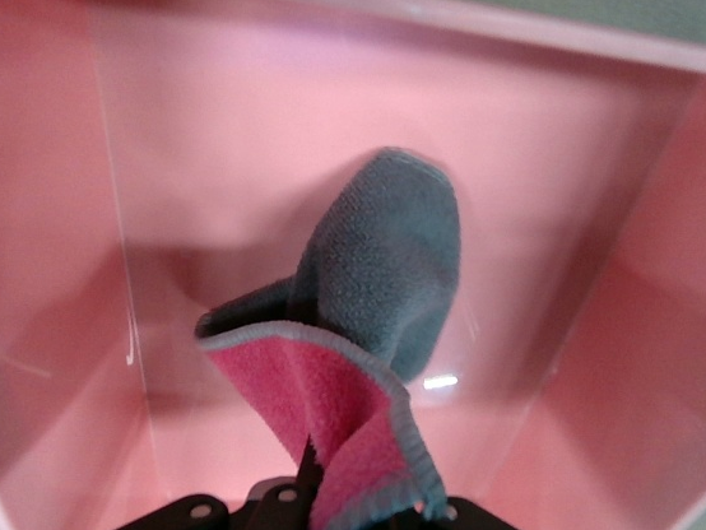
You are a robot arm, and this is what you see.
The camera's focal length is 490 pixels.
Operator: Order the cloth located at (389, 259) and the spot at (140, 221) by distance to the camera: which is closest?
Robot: The cloth located at (389, 259).
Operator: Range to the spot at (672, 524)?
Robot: Approximately 18.5 centimeters.
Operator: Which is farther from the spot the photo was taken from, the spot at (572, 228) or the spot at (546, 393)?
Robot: The spot at (546, 393).
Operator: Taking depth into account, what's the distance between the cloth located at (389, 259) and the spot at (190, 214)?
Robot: Approximately 8.6 centimeters.
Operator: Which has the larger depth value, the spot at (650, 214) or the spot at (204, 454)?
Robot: The spot at (204, 454).
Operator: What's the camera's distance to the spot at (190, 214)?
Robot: Approximately 20.4 centimeters.
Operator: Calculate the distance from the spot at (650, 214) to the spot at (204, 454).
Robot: Approximately 26.9 centimeters.
